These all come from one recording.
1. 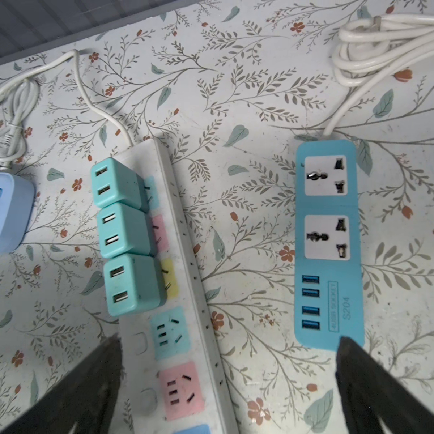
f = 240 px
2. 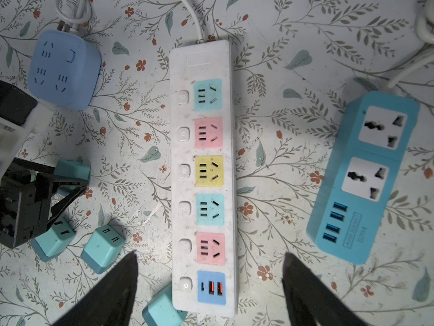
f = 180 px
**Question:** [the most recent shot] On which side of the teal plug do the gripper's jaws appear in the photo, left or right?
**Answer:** right

